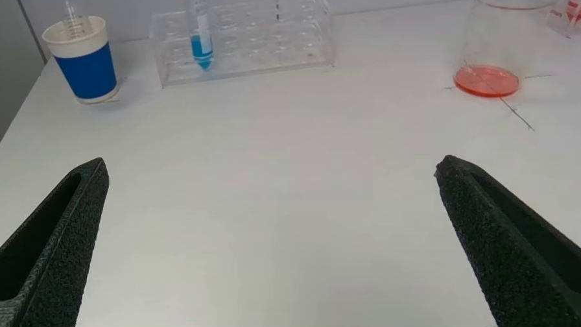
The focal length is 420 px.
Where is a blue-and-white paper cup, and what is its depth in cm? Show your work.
Location: (82, 56)
Edges: (59, 66), (111, 55)
Size in pixels = √((111 − 59)² + (66 − 55)²) = 53 px
True size ≈ 6.4 cm
Depth = focal length × true size ÷ size in pixels = 420 × 6.4 ÷ 53 = 50.7 cm
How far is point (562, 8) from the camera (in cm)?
57.5
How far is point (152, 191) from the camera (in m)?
0.42
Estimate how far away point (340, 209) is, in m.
0.37
